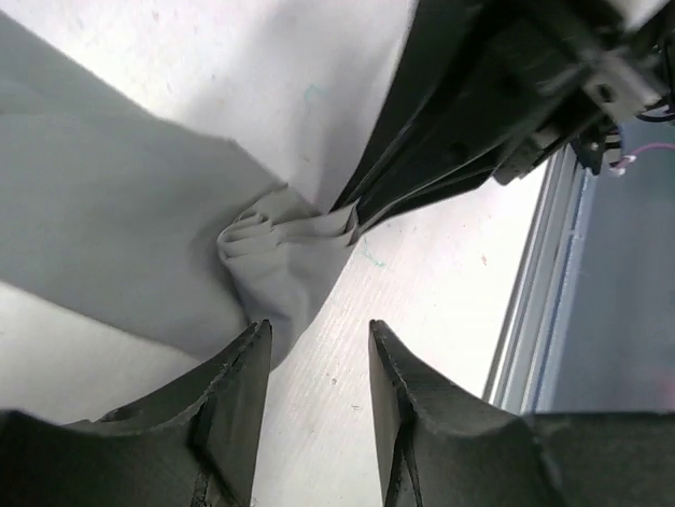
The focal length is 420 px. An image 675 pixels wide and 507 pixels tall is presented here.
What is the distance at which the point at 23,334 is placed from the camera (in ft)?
0.441

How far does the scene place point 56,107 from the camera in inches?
5.74

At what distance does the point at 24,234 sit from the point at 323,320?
12.9 cm

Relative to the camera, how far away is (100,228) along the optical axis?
0.151 metres

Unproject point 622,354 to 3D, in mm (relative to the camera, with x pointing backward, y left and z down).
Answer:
(-487, -340, 121)

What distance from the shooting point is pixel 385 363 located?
10.2cm

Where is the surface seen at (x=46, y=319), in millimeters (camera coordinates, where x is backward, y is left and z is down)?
(-139, 96, 22)

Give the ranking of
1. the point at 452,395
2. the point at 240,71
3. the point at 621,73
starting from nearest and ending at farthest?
the point at 452,395
the point at 621,73
the point at 240,71

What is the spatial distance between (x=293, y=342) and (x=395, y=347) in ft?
0.253

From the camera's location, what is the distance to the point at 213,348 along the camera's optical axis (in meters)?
0.175

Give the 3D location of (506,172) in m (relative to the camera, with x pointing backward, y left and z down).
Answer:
(-0.184, -0.075, -0.036)

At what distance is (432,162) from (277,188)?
0.080m

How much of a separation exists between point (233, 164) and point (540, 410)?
31.5 centimetres

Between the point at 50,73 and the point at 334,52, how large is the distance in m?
0.141

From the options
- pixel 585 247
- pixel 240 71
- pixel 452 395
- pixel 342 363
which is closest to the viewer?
pixel 452 395

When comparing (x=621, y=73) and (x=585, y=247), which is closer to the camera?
(x=621, y=73)

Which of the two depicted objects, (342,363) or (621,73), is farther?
(342,363)

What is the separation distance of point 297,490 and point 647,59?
210 mm

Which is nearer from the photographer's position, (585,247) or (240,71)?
(240,71)

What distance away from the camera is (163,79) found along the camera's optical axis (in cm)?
17.1

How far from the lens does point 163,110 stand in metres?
0.170

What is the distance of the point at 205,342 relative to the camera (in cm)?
17.2

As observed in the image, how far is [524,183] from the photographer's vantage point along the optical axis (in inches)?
14.60
